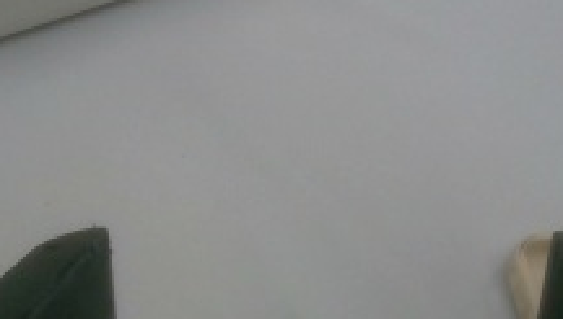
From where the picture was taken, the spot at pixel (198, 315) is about 20 cm away.
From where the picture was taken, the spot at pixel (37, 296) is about 7 cm away.
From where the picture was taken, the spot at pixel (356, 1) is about 34 cm away.
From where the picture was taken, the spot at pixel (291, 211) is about 24 cm away.
